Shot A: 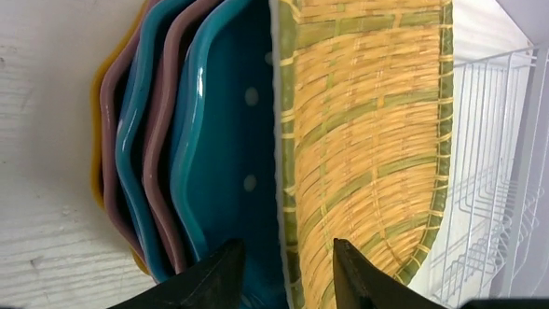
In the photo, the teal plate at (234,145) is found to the left of the gripper.
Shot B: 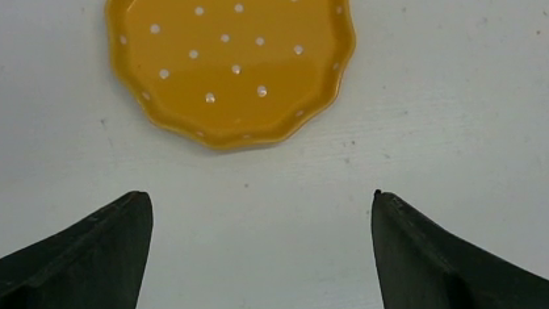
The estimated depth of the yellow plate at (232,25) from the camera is 41.2cm.
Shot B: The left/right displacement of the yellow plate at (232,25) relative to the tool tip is 3.2cm left.
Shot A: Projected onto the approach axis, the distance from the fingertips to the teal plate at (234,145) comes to 1.6cm.
